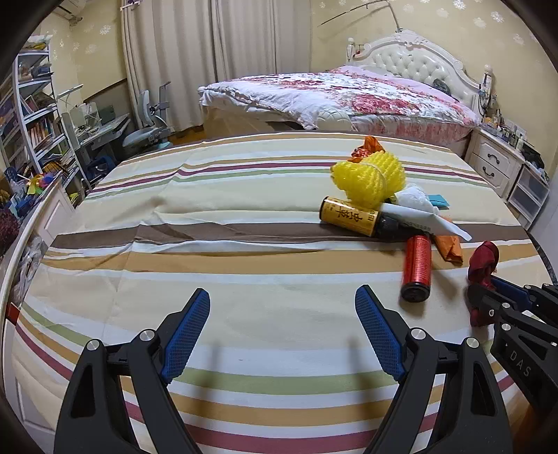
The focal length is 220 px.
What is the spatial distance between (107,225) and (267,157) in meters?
0.249

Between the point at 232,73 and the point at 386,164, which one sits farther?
the point at 232,73

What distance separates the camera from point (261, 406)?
0.094m

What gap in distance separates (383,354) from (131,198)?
1.110 ft

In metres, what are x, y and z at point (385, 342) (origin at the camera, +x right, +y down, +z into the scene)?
(0.043, 0.045, 0.074)

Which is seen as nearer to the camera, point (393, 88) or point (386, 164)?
point (386, 164)

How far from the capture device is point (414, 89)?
4.004 ft

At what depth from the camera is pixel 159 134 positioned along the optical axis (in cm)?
170.1

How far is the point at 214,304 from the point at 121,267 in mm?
116

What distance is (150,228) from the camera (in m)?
0.204

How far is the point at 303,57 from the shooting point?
231.3 cm

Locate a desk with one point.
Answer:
(106,131)

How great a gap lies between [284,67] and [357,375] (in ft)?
10.675

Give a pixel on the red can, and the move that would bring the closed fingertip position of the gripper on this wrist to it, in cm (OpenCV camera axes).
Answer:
(417, 267), offset (9.9, -1.1, 0.2)

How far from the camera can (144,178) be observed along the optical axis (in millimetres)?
296

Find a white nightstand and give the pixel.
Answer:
(495, 166)

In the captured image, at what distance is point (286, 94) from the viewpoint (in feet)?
2.001

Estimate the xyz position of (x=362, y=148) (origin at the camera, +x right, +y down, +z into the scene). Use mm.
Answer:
(104, -111, 248)

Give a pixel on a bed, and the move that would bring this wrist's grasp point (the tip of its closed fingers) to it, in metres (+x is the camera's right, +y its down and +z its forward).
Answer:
[349,94], offset (0.245, -0.541, 0.498)

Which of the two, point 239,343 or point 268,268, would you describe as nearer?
point 239,343

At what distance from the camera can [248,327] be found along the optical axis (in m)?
0.132
